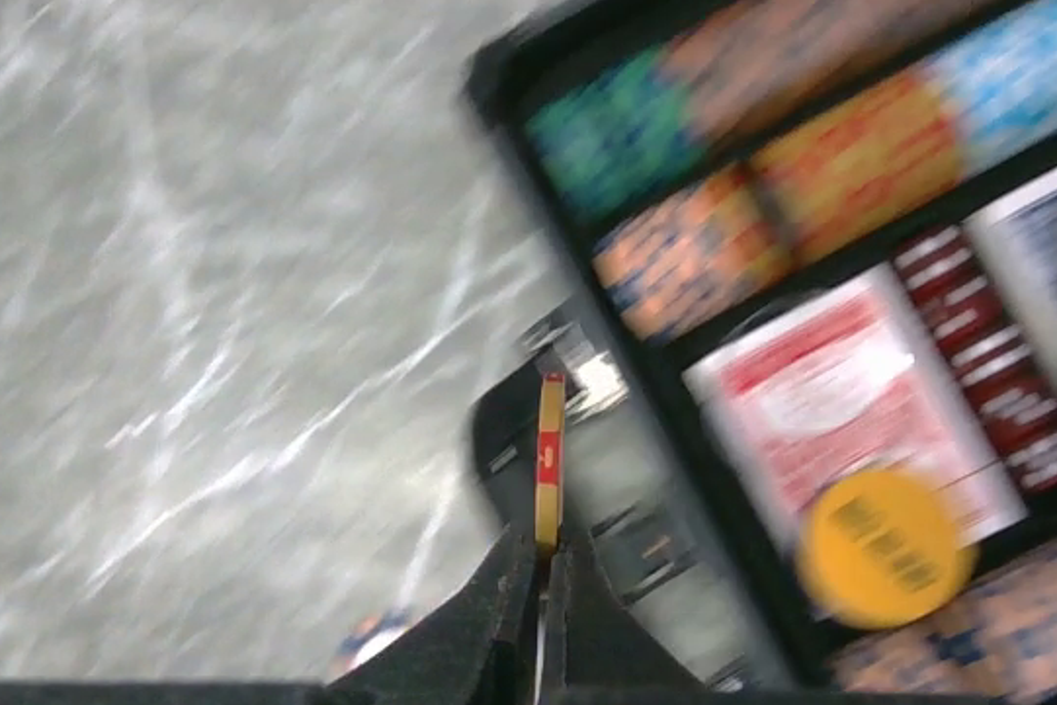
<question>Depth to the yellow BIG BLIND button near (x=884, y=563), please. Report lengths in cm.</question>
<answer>25.6</answer>
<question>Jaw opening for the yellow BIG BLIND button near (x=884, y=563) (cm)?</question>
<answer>4.8</answer>
